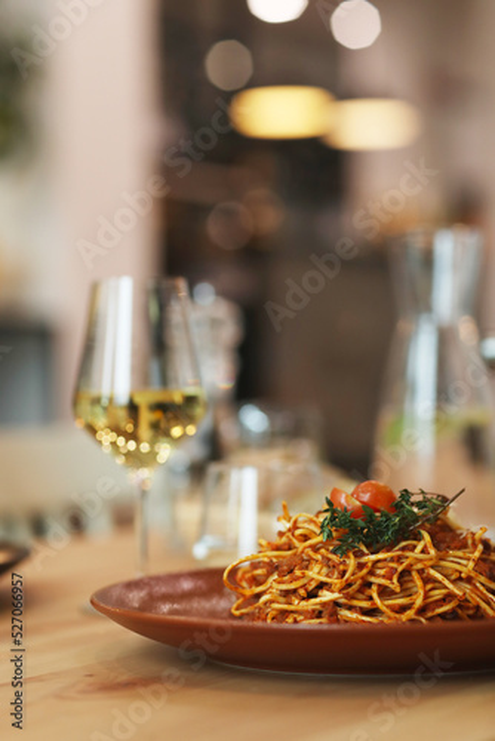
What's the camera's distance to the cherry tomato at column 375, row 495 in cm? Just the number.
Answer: 101.1
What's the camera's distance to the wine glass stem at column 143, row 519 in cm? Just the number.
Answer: 122.7
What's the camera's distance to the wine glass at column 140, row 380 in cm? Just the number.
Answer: 123.3
